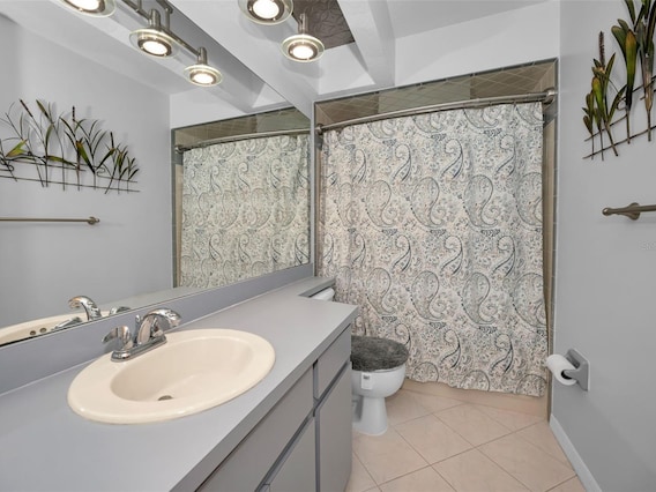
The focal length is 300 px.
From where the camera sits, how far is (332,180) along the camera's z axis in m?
2.31

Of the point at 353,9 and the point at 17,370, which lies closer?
the point at 17,370

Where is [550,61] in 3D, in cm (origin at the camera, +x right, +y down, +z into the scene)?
(132, -110, 184)

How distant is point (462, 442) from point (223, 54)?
8.05ft

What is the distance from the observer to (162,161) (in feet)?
3.50

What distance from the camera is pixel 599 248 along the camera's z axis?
1.38 m

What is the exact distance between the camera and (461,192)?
197 cm

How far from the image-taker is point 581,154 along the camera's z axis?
1556mm

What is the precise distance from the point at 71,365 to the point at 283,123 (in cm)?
171

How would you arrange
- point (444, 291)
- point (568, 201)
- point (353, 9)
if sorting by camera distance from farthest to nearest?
point (444, 291)
point (568, 201)
point (353, 9)

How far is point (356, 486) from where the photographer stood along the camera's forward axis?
1429 mm

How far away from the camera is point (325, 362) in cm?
107

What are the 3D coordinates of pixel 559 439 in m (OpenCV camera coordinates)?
(1.31, 1.10, 1.76)

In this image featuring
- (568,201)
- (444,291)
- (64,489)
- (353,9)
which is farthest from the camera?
(444,291)

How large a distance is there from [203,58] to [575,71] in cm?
186

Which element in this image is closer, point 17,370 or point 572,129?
point 17,370

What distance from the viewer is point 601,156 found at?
1377 millimetres

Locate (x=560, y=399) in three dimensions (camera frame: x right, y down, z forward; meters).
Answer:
(1.34, 0.89, 1.79)

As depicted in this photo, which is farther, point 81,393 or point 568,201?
point 568,201

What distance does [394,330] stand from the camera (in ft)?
7.06

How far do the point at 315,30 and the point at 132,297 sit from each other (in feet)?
6.48

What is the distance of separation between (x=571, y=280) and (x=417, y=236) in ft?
2.75

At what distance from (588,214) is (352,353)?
55.0 inches
